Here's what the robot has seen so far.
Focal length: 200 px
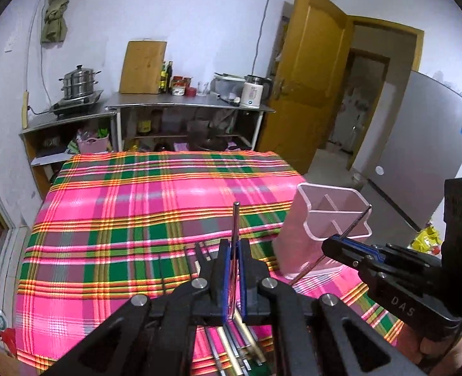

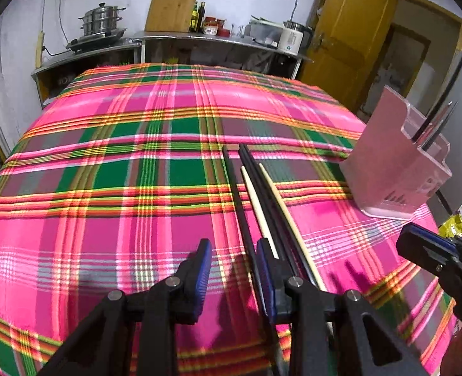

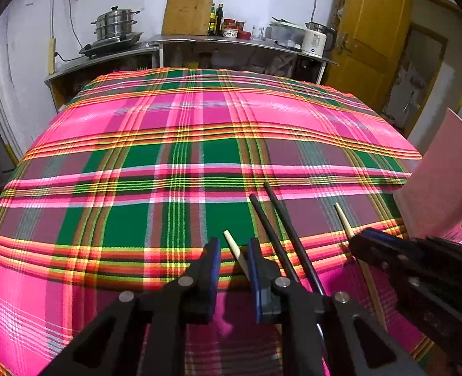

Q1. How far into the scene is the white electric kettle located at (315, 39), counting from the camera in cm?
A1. 84.1 cm

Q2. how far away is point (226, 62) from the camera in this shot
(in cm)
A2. 118.9 cm

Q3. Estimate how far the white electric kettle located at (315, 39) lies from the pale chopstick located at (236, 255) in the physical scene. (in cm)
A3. 128.8 cm

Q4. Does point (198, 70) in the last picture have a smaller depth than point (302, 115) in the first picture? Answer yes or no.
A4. yes

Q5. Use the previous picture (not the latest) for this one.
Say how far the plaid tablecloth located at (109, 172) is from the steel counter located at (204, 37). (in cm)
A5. 107.3 cm

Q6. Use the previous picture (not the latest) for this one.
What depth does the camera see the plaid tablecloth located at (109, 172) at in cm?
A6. 16.4 cm

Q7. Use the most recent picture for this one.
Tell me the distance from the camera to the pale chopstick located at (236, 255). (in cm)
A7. 12.3 cm

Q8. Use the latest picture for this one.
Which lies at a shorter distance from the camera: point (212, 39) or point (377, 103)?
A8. point (212, 39)

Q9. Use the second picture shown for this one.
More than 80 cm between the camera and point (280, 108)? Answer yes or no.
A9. no

